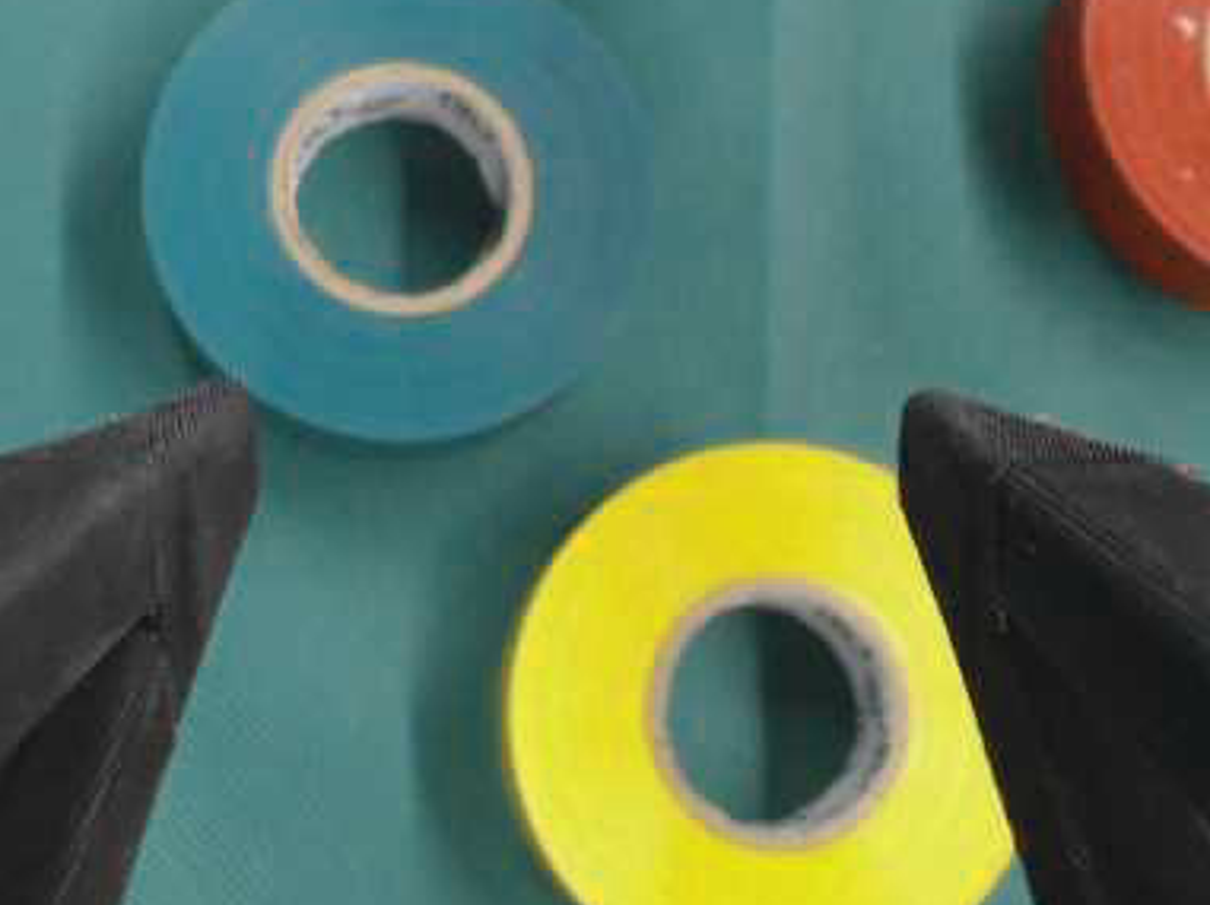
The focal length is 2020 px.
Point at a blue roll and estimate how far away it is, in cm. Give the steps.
Pixel: (357, 36)
Edge pixels: (155, 127), (636, 258)
Apparent size = √((636 − 155)² + (258 − 127)²) = 499 px
Real size ≈ 7.0 cm
Distance from the camera = focal length × real size ÷ apparent size = 2020 × 7.0 ÷ 499 = 28.3 cm
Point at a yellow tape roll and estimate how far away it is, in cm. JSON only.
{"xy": [824, 900], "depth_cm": 27.0}
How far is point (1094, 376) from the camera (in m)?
0.309
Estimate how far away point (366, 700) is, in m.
0.286
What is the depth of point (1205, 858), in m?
0.125
